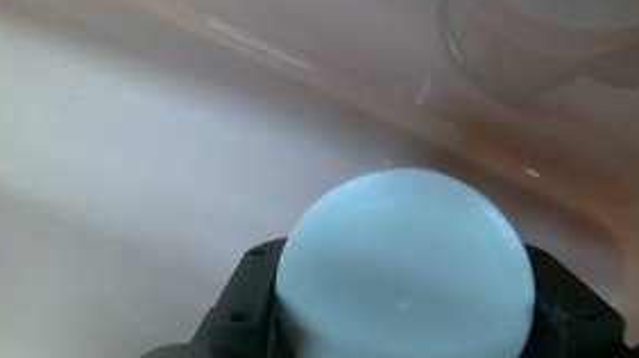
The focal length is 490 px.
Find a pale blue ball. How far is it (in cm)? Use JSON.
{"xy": [404, 307], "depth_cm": 7.8}
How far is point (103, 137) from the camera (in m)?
0.14
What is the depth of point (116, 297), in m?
0.15
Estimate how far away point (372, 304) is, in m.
0.08
